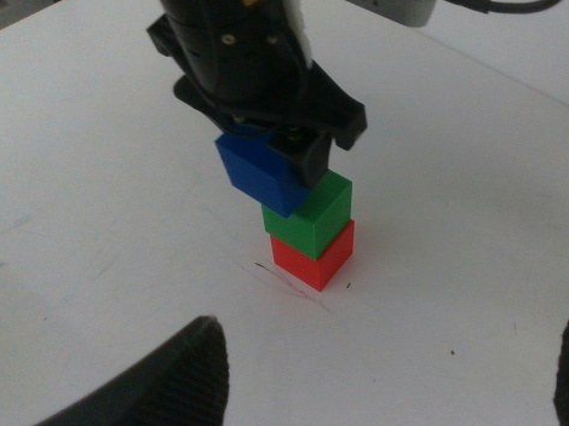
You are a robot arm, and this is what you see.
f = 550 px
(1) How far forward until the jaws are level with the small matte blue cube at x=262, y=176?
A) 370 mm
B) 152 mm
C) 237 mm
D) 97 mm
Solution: C
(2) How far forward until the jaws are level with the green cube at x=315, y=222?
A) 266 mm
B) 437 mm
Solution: A
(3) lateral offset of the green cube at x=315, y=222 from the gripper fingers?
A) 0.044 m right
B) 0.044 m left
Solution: B
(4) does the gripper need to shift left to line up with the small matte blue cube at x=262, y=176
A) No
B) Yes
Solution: B
